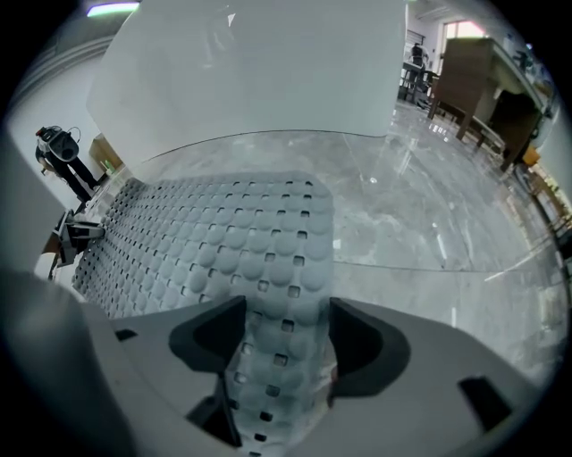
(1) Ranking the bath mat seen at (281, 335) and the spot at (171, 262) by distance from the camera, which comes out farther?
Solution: The spot at (171, 262)
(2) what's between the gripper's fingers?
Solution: a grey bumpy mat with holes
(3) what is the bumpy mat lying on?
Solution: a shiny, marble-look surface
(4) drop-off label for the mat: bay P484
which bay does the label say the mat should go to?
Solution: the label says bay P484.
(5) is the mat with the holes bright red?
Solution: no, it's grey.
